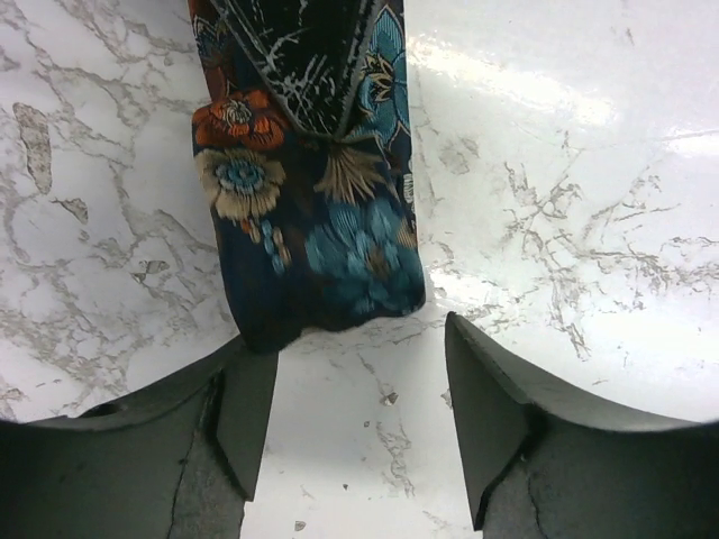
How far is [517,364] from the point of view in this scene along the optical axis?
0.099 metres

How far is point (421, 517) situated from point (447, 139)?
0.158 metres

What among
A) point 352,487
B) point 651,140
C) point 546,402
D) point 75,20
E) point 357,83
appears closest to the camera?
point 546,402

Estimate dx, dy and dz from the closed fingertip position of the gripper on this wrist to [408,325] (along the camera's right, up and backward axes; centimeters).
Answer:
(1.8, -0.2, -1.6)

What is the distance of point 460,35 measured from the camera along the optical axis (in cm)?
13.9

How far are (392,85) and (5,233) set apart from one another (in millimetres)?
132

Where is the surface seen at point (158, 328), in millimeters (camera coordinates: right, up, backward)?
(-74, -20, -156)

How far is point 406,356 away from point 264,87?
0.350 ft

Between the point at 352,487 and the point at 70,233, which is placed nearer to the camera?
the point at 70,233

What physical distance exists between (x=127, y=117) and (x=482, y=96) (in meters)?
0.114

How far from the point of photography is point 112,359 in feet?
0.517

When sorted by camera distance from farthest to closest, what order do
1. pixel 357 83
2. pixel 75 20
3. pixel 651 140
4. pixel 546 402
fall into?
pixel 651 140
pixel 75 20
pixel 357 83
pixel 546 402

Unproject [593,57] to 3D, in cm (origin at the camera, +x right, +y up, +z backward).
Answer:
(7.6, 7.1, -14.6)

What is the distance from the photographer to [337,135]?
113 millimetres

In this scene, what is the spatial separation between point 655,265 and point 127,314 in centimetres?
19.7

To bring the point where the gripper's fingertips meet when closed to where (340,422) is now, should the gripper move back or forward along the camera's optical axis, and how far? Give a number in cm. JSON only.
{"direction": "forward", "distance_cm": 2.5}

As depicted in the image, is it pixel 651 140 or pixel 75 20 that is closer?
pixel 75 20

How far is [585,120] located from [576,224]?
0.036 meters

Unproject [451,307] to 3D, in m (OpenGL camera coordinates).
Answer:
(0.032, -0.013, -0.166)

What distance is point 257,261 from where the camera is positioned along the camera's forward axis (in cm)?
10.9

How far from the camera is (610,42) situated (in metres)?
0.145

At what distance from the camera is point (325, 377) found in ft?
0.552

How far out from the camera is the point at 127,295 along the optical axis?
5.97 inches

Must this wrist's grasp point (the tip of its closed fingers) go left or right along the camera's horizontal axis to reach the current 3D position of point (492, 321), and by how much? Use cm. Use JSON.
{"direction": "right", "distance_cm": 5.0}

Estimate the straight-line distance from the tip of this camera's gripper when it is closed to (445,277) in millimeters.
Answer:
37

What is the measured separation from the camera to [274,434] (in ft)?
0.567

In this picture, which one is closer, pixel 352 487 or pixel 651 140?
pixel 651 140
